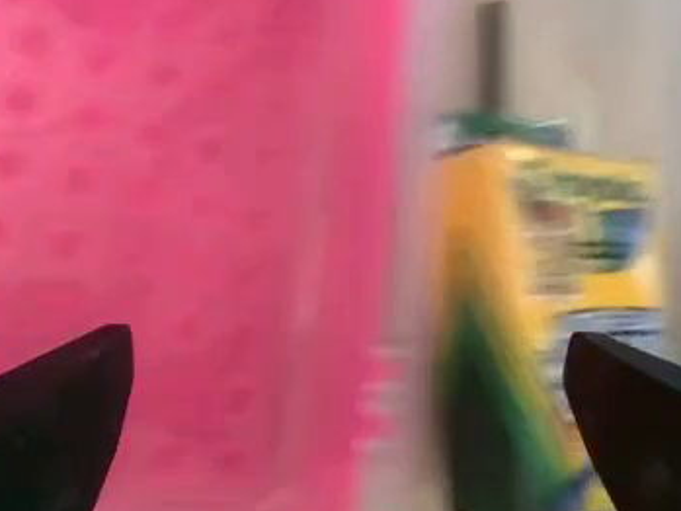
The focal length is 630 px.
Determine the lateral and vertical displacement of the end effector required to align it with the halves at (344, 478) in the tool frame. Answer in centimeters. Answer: The sideways and vertical offset from the gripper's axis to the halves at (344, 478) is 0.5 cm to the right and 6.8 cm down.
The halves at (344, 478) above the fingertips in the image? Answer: No.
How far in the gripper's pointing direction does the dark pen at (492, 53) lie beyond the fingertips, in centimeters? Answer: About 13.4 cm, forward only.
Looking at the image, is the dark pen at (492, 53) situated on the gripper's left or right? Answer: That's right.
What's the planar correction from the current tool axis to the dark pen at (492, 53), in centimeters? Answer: The gripper should go 5.9 cm to the right and 4.5 cm up.
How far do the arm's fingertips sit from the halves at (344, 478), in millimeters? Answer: Close to 86 mm.
